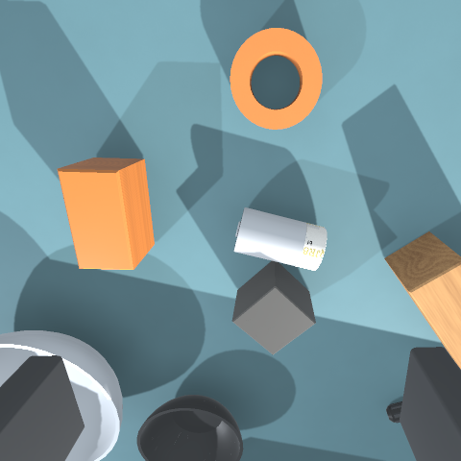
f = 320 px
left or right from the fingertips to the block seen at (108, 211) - left
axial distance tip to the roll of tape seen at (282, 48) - 148 mm
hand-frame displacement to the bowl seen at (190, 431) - left by 73 mm, then down by 242 mm, then forward by 170 mm
